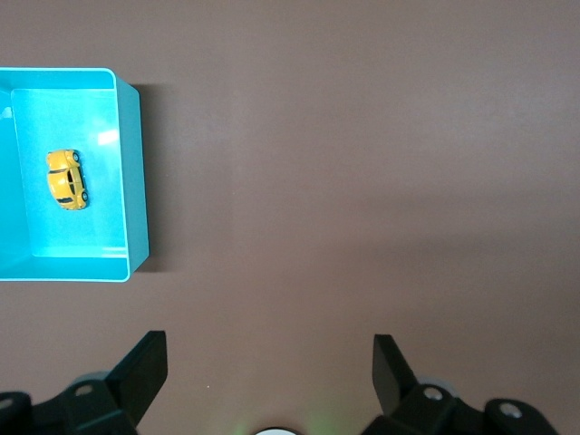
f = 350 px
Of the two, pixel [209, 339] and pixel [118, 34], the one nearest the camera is pixel [118, 34].
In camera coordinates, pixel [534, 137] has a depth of 24.2 inches.
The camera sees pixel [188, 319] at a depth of 26.5 inches.
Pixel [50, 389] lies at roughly 27.4 inches from the camera.
